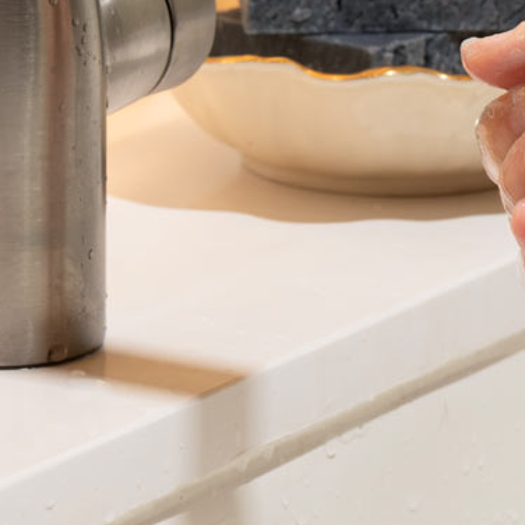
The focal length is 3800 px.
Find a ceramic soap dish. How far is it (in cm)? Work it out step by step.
Location: (346, 115)
Edges: (176, 97), (475, 119)
Size in pixels = √((475 - 176)² + (119 - 97)²) = 300 px
Physical size ≈ 7.9 cm
Distance from the camera = focal length · physical size / size in pixels = 3800 · 7.9 / 300 = 100.1 cm
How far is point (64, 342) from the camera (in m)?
0.917
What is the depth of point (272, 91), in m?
1.001
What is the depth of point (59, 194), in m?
0.904
